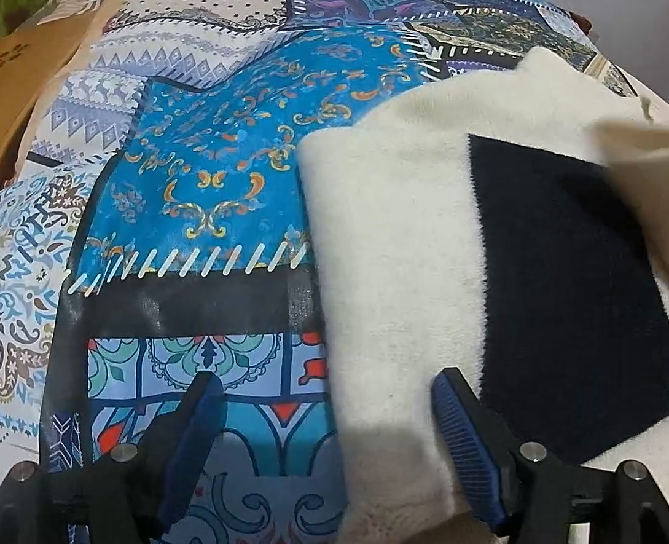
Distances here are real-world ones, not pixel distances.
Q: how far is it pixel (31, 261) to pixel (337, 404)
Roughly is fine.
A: 185 millimetres
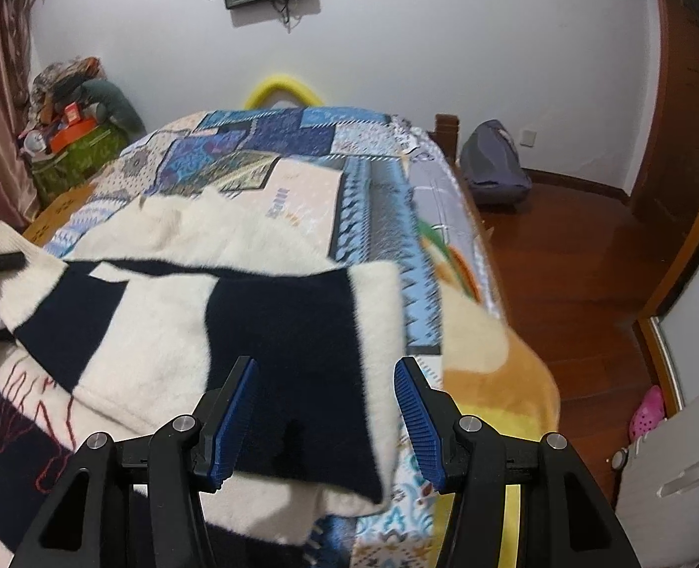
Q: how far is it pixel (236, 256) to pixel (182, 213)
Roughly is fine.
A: 95 millimetres
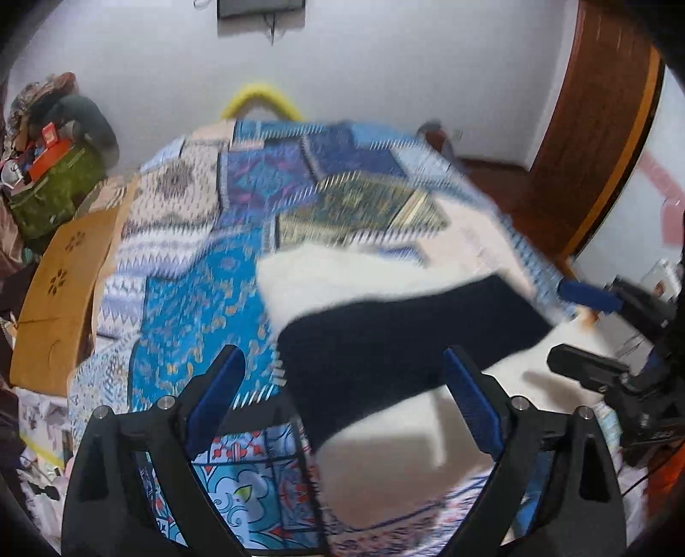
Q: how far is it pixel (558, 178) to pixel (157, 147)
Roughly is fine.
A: 2738 millimetres
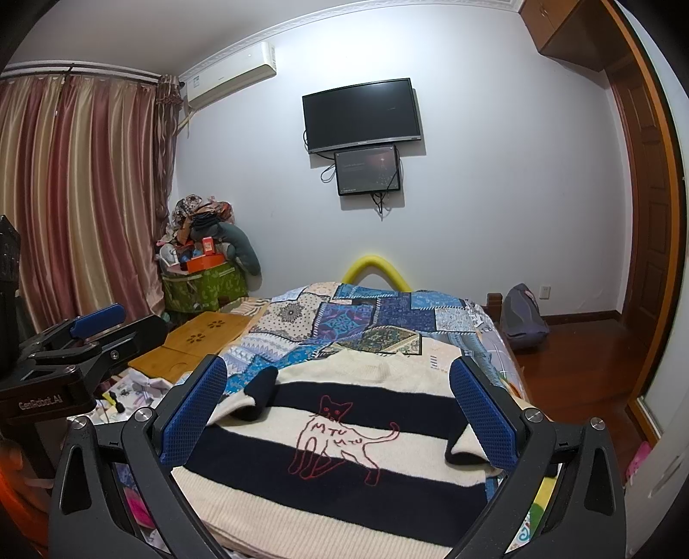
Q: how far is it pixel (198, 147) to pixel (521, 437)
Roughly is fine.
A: 2515 millimetres
